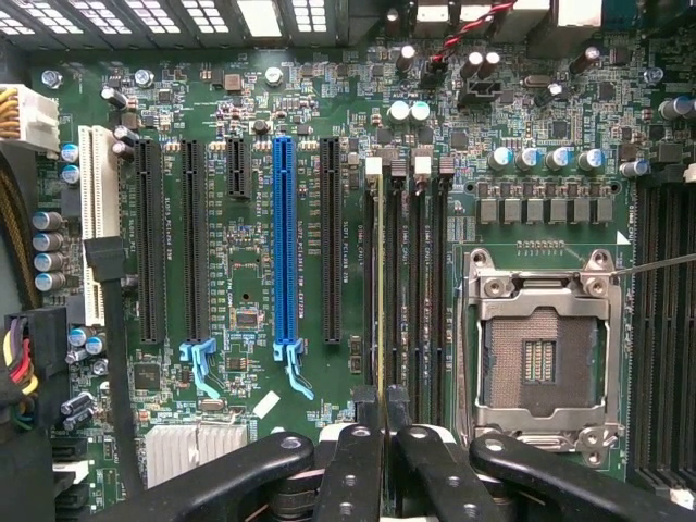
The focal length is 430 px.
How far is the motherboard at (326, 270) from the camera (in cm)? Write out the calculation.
True size ≈ 26.9 cm
Edge pixels: (44, 282), (633, 259)
Size in the image = √((633 − 44)² + (282 − 259)²) = 589 px
Depth = focal length × true size ÷ size in the image = 430 × 26.9 ÷ 589 = 19.6 cm
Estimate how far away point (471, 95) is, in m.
0.18
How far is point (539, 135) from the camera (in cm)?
19.3
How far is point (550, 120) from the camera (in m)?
0.19
